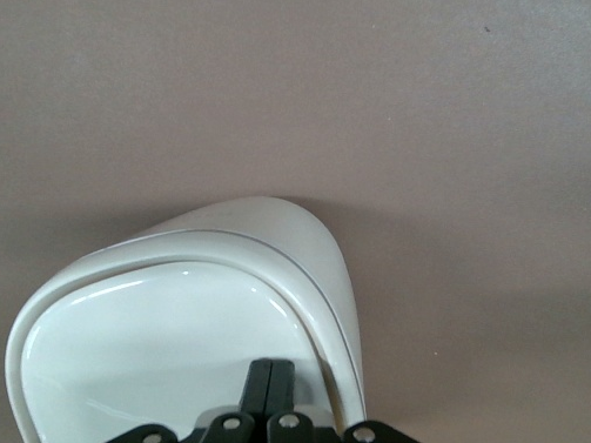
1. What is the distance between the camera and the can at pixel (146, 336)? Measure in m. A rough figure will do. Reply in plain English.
In camera coordinates, the can at pixel (146, 336) has a depth of 0.15 meters.
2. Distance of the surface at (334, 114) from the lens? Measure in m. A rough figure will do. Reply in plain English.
The surface at (334, 114) has a depth from the camera of 0.26 meters.
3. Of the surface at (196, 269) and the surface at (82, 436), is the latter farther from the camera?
Yes.
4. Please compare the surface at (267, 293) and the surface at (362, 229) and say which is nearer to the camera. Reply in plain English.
Comparing the surface at (267, 293) and the surface at (362, 229), the smaller distance from the camera belongs to the surface at (267, 293).
